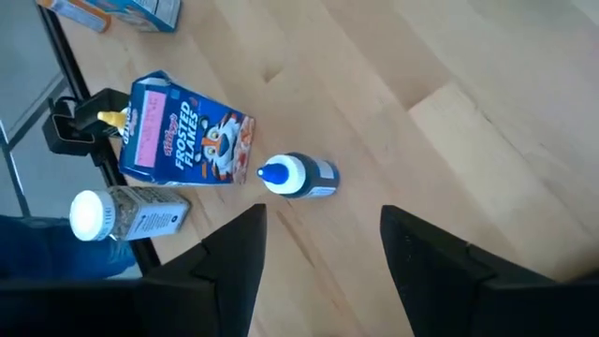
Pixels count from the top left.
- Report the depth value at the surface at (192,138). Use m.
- Estimated at 0.252 m.
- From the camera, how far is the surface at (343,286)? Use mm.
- About 281 mm from the camera.
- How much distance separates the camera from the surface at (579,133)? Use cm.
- About 22.2 cm from the camera.
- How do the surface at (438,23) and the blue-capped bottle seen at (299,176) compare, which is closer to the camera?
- The nearer one is the blue-capped bottle seen at (299,176).
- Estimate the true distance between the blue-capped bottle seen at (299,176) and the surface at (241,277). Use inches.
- I'd say 5.3 in.
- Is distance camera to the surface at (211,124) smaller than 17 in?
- yes
